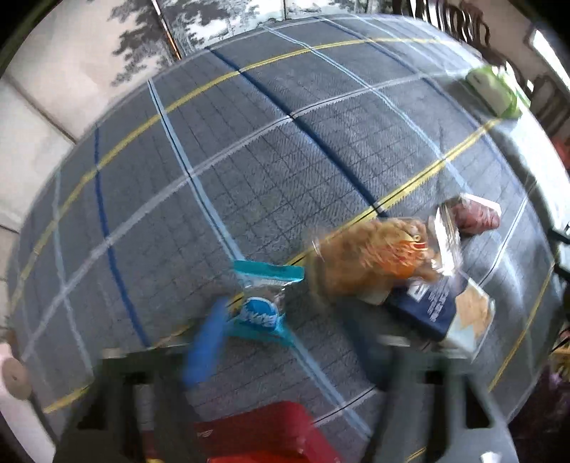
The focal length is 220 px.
Query: Give the pixel coordinates of the dark blue cracker pack.
Result: x=438, y=310
Query: Find the small teal snack packet and give the pixel.
Result: x=264, y=310
